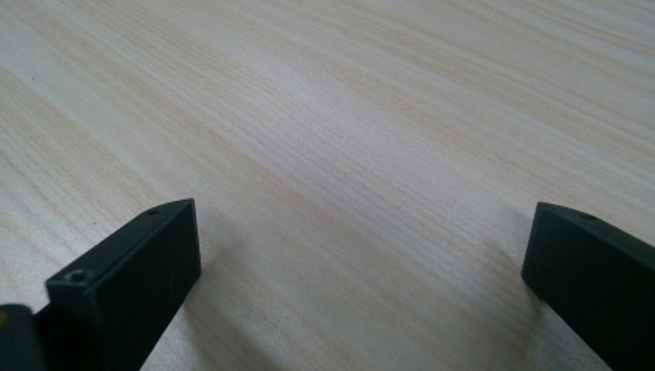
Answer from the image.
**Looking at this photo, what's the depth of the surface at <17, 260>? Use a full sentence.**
The surface at <17, 260> is at a depth of 98 millimetres.

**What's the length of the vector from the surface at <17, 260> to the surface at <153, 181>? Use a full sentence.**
distance from the surface at <17, 260> to the surface at <153, 181> is roughly 43 millimetres

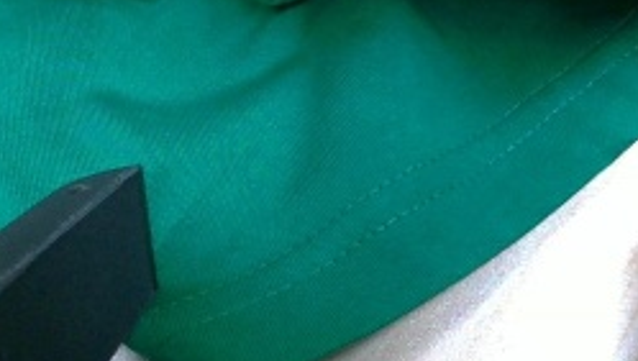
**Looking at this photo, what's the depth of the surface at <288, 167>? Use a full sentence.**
The surface at <288, 167> is at a depth of 104 millimetres.

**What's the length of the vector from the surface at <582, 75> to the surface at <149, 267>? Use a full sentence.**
distance from the surface at <582, 75> to the surface at <149, 267> is roughly 80 millimetres

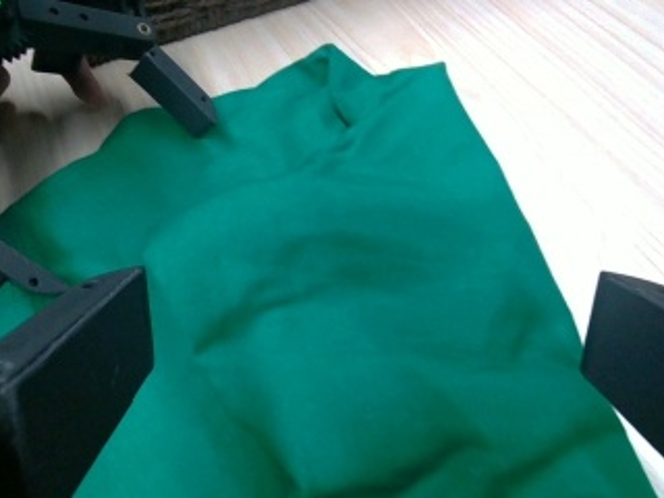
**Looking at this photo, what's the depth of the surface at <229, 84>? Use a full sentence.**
The surface at <229, 84> is at a depth of 239 millimetres.

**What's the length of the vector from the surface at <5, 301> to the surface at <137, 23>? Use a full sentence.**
distance from the surface at <5, 301> to the surface at <137, 23> is roughly 125 millimetres

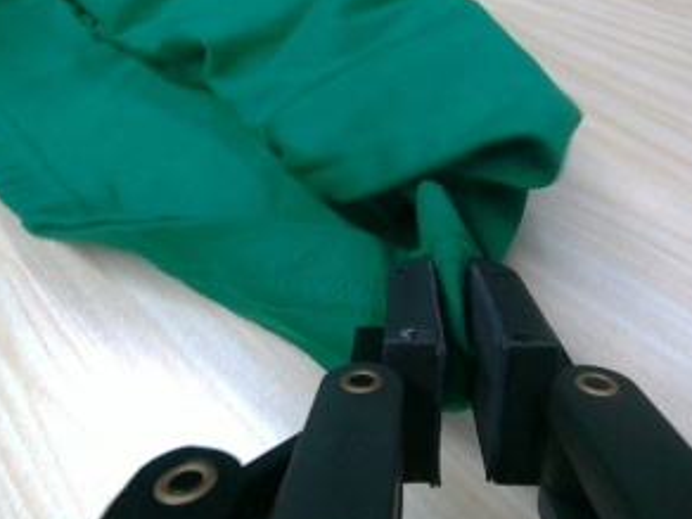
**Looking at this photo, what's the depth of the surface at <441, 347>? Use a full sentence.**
The surface at <441, 347> is at a depth of 75 millimetres.

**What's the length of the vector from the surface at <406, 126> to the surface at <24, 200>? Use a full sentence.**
distance from the surface at <406, 126> to the surface at <24, 200> is roughly 142 millimetres

